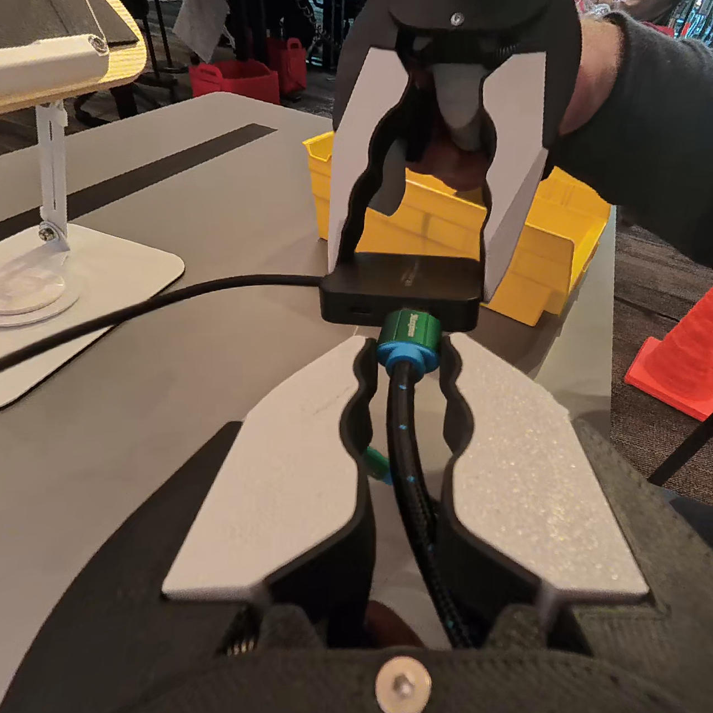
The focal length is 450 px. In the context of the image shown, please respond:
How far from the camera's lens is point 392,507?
0.931 feet

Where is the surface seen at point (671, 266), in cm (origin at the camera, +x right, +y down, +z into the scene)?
(154.6, -42.9, 204.0)

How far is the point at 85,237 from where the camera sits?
49.0 centimetres

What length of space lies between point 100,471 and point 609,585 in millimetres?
310

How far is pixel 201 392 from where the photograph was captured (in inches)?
13.74

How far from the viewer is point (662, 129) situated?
245 millimetres

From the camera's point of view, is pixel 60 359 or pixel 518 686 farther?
pixel 60 359

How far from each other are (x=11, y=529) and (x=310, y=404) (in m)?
0.262

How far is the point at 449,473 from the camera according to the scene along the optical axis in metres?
0.078

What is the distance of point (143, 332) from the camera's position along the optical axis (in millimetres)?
396

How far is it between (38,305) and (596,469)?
0.440 meters

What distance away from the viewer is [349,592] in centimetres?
7.5

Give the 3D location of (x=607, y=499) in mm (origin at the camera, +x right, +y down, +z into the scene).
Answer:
(42, 24, 70)

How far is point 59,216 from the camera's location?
441 mm

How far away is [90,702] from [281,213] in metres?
0.565

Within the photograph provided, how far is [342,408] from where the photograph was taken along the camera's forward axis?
0.318 feet

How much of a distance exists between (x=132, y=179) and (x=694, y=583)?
2.232ft

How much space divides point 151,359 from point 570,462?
35.5cm

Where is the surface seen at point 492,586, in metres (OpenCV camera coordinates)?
(0.021, 0.035, 0.063)
